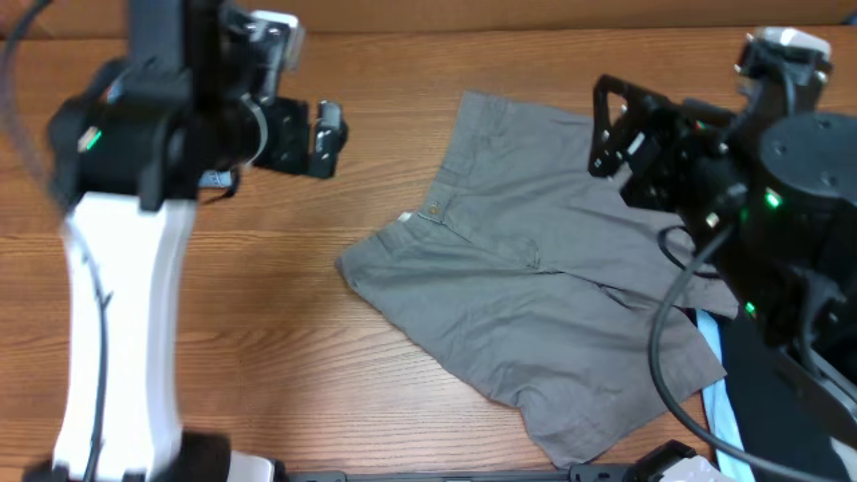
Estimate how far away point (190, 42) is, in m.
0.411
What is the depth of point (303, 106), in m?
0.511
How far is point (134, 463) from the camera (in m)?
0.373
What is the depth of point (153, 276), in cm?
37.3
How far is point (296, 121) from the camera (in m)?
0.516
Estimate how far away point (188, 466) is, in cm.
41.7
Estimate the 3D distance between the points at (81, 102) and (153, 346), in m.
0.154
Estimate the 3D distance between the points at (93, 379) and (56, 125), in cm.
15.3
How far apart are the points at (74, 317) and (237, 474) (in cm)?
28.4
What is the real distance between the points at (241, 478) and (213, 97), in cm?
36.7
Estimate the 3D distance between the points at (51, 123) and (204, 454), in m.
0.243
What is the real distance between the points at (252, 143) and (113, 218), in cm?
15.3
